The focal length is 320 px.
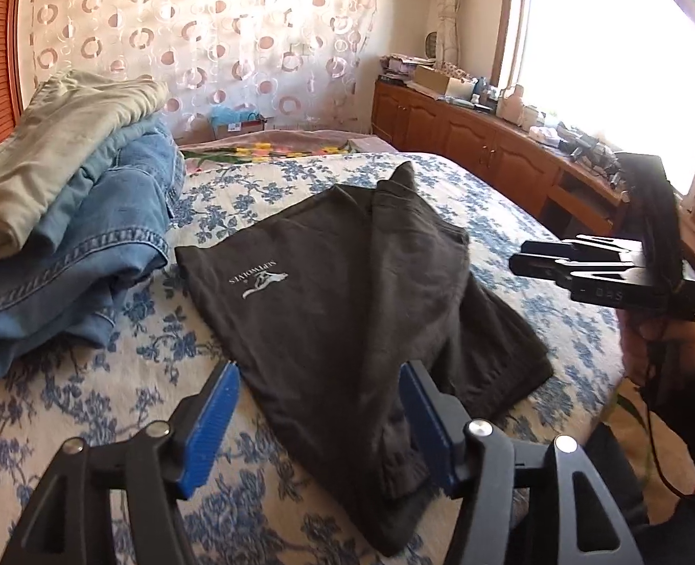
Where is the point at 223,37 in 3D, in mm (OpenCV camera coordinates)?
(-709, -1496, 1358)

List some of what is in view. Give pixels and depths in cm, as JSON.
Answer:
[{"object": "wooden cabinet", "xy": [478, 135], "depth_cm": 140.4}, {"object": "blue-flowered bed cover", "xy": [84, 406], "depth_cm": 13.4}]

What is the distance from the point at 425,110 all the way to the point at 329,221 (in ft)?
5.768

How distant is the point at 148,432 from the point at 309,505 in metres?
0.102

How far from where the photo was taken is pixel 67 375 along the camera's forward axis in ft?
0.473

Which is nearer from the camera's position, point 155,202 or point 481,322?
point 155,202

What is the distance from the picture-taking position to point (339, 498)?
133 millimetres

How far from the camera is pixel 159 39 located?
3.808 ft

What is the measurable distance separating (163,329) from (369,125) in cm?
236.6

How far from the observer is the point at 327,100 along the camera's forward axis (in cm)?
191.4

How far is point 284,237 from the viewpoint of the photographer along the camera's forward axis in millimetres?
281

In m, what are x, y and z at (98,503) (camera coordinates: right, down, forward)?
(-0.061, 0.056, 0.045)

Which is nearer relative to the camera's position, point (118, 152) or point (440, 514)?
point (440, 514)

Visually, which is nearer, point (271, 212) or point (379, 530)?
point (379, 530)

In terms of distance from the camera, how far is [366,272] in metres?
0.257

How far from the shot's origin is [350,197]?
0.339m

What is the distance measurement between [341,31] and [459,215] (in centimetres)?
200.1

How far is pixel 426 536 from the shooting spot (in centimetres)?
11.9
